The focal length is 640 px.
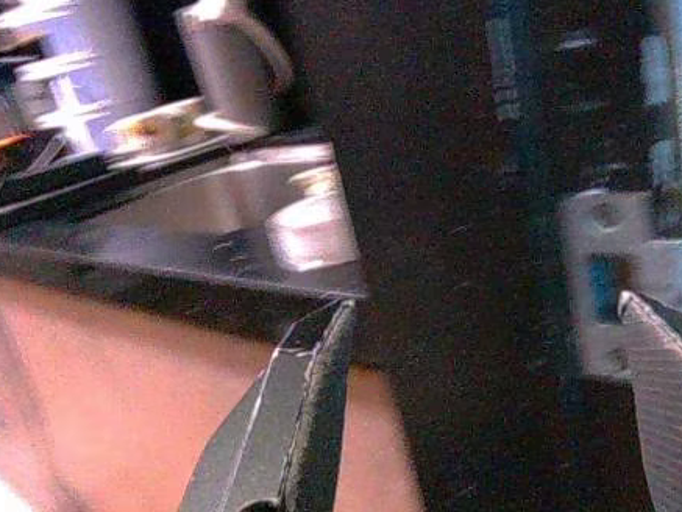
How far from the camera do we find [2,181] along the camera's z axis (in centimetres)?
89.7

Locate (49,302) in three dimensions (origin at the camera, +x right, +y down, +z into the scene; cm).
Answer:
(-35.0, 5.5, 81.4)

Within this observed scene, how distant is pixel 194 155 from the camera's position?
105.0 centimetres

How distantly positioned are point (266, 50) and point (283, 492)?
3.166 feet

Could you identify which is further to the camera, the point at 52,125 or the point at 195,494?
the point at 52,125

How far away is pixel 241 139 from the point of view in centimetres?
104.4

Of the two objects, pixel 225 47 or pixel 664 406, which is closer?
pixel 664 406

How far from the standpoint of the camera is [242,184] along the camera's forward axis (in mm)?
974

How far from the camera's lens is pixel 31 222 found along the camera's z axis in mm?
885

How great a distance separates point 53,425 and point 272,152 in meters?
0.54

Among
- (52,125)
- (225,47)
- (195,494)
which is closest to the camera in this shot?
(195,494)

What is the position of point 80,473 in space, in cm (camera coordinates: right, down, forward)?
(-40.1, 33.7, 104.7)

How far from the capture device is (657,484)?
0.289ft

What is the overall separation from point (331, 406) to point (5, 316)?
99.2 centimetres

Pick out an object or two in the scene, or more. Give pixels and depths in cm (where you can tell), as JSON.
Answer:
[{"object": "dark counter", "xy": [139, 252]}, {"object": "jug", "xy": [227, 35], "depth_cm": 96.7}]

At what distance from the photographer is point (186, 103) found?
1.14 meters

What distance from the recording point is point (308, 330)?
0.10m

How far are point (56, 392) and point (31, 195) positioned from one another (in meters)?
0.28
